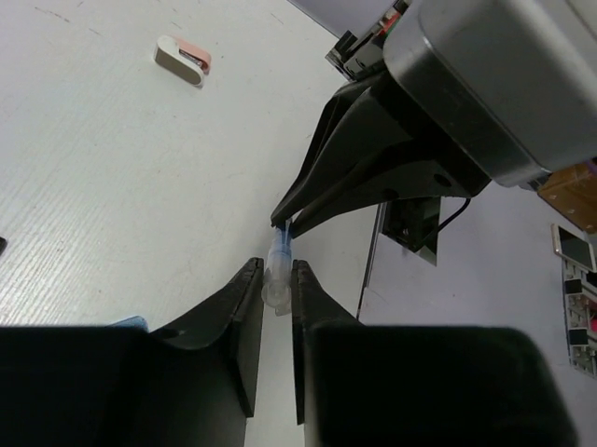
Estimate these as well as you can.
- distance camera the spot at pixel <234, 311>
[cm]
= 9.1
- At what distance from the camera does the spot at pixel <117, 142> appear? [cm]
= 39.5
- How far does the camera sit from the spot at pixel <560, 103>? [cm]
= 5.8
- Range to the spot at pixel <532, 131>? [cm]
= 6.4
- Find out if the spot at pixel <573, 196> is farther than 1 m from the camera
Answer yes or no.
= no
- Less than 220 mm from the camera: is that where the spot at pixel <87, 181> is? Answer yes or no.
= no
